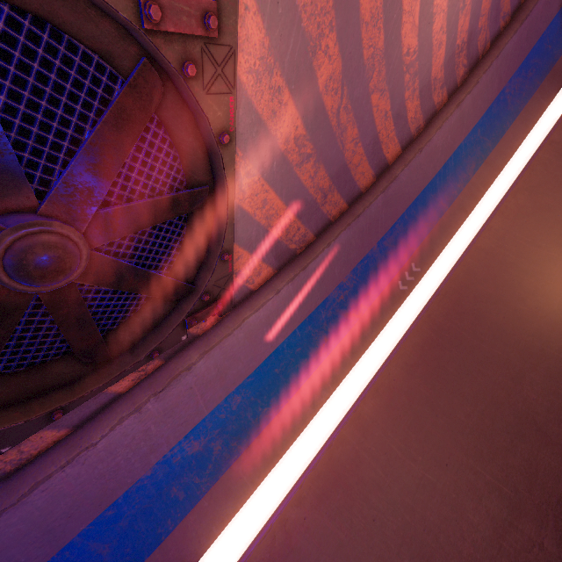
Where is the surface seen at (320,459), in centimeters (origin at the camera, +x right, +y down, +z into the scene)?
(115, 516, 811)

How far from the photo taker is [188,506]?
682 centimetres

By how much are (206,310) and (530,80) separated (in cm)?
1855

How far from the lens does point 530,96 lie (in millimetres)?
13422

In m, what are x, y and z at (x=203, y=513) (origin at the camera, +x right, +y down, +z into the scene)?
(-1.90, 5.68, 6.87)

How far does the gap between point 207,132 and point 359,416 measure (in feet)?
28.6

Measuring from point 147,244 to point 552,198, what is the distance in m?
16.1

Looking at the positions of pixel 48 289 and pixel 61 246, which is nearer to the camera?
pixel 61 246

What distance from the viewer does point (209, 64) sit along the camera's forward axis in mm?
3271

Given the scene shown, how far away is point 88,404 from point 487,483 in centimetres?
1023

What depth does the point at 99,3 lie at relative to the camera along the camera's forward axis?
248 centimetres

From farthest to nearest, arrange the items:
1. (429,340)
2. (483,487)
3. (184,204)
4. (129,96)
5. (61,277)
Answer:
1. (429,340)
2. (483,487)
3. (184,204)
4. (61,277)
5. (129,96)

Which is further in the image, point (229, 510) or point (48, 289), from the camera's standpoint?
point (229, 510)

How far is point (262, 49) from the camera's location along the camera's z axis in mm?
4898

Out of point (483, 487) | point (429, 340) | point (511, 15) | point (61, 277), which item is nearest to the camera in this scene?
point (61, 277)

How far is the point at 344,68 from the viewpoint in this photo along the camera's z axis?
680 cm

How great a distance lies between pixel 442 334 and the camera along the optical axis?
10.2 metres

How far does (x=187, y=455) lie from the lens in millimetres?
7023

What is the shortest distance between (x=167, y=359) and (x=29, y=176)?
4761 mm

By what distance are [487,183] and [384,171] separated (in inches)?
231

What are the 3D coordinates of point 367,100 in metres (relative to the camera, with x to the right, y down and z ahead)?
(2.51, -5.24, 8.16)

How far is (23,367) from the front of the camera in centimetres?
423

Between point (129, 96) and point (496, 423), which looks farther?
point (496, 423)
